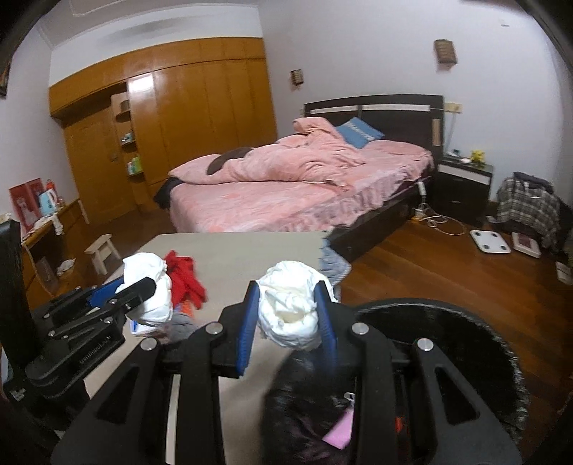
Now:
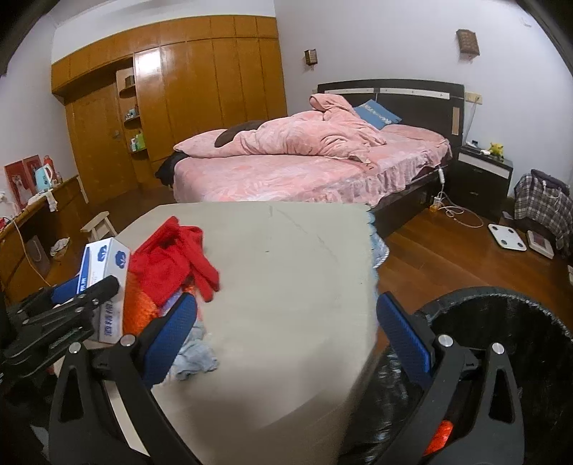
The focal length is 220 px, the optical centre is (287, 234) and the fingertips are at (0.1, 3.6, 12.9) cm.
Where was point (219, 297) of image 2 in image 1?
[207, 306]
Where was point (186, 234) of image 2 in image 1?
[182, 263]
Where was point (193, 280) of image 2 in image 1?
[188, 295]
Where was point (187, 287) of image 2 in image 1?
[184, 300]
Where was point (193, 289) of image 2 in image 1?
[188, 301]
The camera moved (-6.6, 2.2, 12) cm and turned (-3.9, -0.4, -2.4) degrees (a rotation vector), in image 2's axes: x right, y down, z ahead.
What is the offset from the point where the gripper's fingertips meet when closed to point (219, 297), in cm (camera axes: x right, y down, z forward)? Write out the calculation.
In image 1: (207, 306)
Lens distortion: too large to triangulate
Depth by eye ≈ 26.0 cm
Right of the camera ≈ -8.6 cm
Down from the camera ≈ 7.9 cm
Offset = (right, down, depth) - fingertips = (-8.6, 7.9, 26.0) - (0.1, 3.6, 12.9) = (-8.7, 4.3, 13.1) cm
If I closed now, would that point be between the fingertips? no
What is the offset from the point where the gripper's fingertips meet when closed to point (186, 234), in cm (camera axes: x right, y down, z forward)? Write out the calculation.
In image 1: (182, 263)
Lens distortion: too large to triangulate
Depth by eye ≈ 27.2 cm
Right of the camera ≈ -13.5 cm
Down from the camera ≈ 0.0 cm
Offset = (right, down, depth) - fingertips = (-13.5, 0.0, 27.2) - (0.1, 3.6, 12.9) = (-13.6, -3.6, 14.3) cm
If I closed now, would that point be between the fingertips? no
